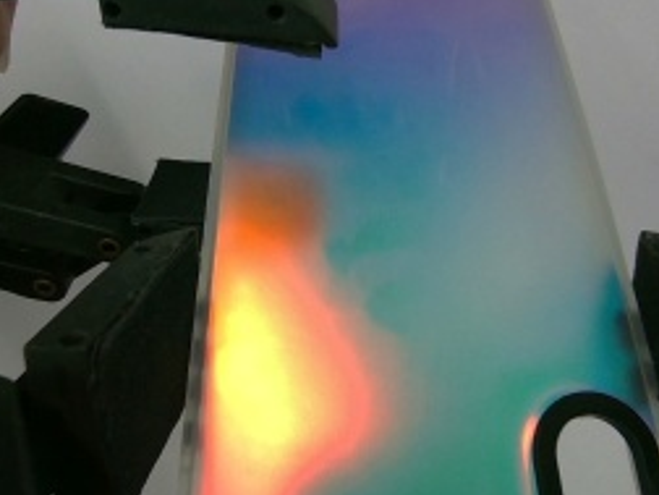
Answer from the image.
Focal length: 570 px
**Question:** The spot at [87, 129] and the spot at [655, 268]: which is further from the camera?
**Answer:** The spot at [87, 129] is further away.

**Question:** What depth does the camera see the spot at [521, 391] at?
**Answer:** 0.077m, roughly.

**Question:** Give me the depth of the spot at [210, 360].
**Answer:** Approximately 0.082m.

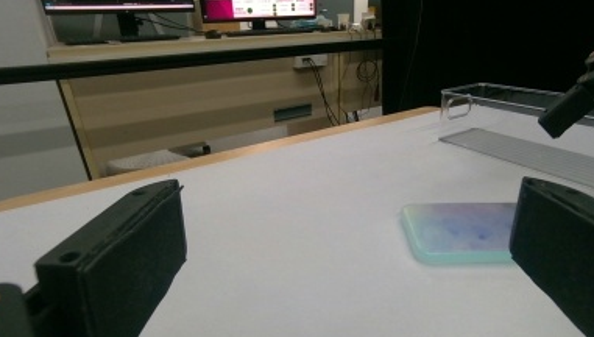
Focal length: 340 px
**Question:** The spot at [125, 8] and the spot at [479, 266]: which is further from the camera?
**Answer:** The spot at [125, 8] is further away.

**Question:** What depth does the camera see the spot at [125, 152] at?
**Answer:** 1.398m, roughly.

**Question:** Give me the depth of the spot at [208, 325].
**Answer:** Approximately 0.209m.

